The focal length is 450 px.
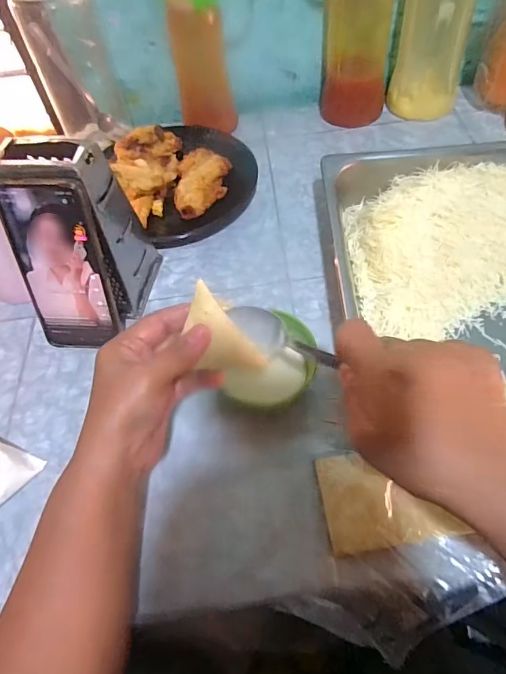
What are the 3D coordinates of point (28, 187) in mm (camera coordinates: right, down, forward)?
(-178, -119, 358)

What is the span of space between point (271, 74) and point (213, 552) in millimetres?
608

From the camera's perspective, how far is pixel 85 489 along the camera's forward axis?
0.296m

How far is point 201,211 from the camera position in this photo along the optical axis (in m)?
0.520

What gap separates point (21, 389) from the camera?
0.438 meters

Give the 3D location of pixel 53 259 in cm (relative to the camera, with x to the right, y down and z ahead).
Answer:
(-17.4, -6.8, 39.6)

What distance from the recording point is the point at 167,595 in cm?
32.9

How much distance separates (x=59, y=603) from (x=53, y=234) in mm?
273

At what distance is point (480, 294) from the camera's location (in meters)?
0.439

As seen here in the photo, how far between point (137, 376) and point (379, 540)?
0.207 m

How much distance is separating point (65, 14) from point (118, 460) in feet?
1.803

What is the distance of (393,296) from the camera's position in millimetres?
429

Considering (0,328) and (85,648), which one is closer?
(85,648)

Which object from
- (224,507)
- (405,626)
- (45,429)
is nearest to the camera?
(405,626)

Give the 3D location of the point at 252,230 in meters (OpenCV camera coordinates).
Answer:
(0.000, -0.126, 0.530)

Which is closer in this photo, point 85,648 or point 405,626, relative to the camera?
point 85,648

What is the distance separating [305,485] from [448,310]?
21.5 centimetres

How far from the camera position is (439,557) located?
0.322 metres

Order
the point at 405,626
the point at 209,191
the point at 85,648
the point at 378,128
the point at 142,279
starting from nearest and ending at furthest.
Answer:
the point at 85,648 → the point at 405,626 → the point at 142,279 → the point at 209,191 → the point at 378,128

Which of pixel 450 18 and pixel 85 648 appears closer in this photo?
pixel 85 648

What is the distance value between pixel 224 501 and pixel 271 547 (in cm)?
4.8

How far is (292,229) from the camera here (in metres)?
0.525

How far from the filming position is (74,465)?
302mm
